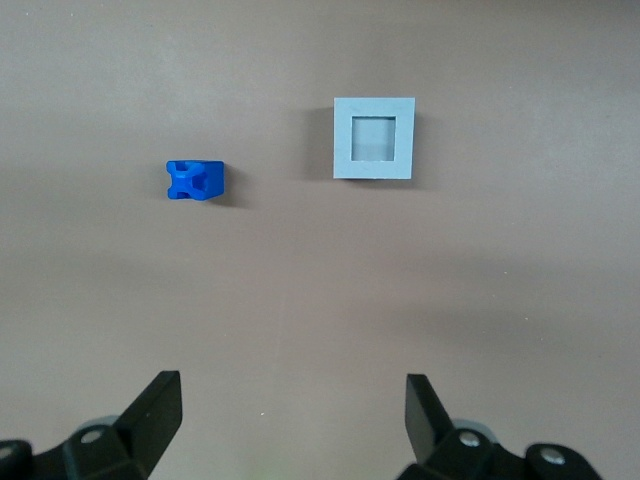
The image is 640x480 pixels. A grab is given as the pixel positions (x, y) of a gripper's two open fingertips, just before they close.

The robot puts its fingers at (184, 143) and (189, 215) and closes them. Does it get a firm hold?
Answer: Yes

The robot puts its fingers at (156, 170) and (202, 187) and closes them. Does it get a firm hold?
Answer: No

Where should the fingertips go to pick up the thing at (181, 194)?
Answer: [[176, 154], [198, 207]]

